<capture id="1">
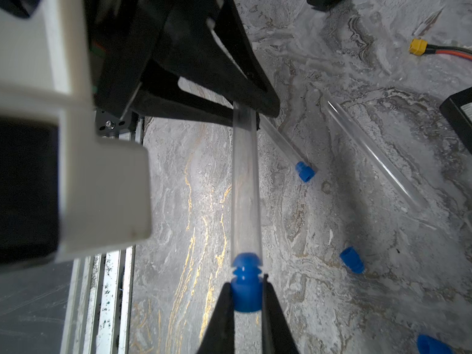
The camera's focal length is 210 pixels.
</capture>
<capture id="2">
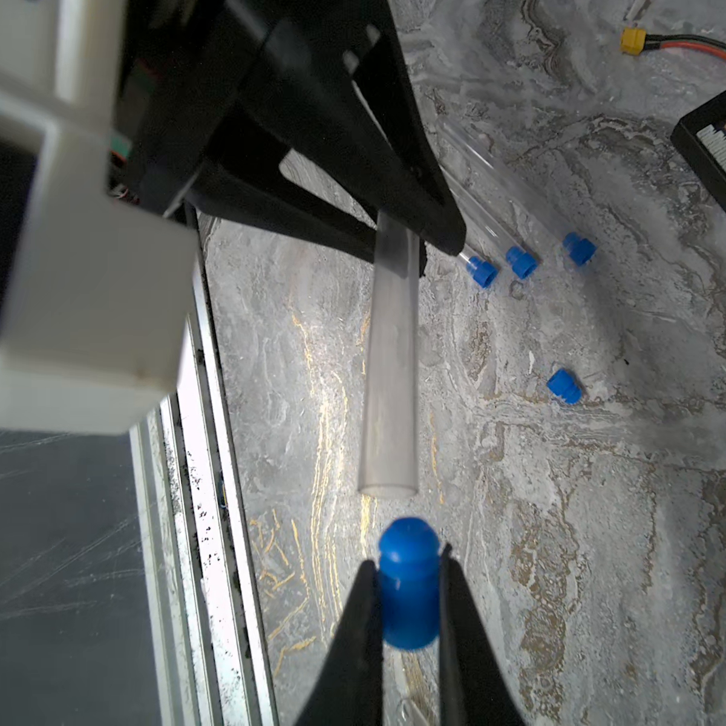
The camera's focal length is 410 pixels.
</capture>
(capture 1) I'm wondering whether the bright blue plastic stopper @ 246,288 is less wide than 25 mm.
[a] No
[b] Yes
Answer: [b]
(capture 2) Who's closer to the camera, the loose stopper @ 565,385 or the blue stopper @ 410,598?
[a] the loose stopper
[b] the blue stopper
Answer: [b]
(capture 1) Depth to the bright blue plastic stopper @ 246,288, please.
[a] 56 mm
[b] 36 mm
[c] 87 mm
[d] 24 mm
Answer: [c]
